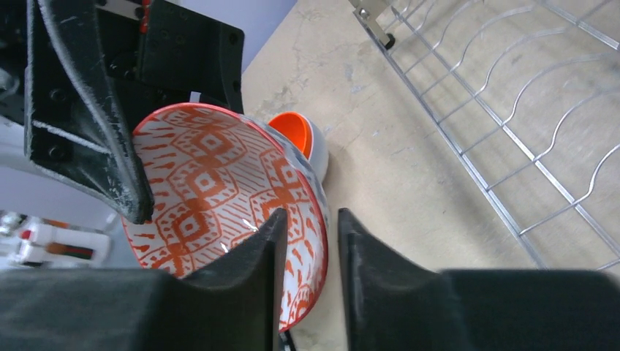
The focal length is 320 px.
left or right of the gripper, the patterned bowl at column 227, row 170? left
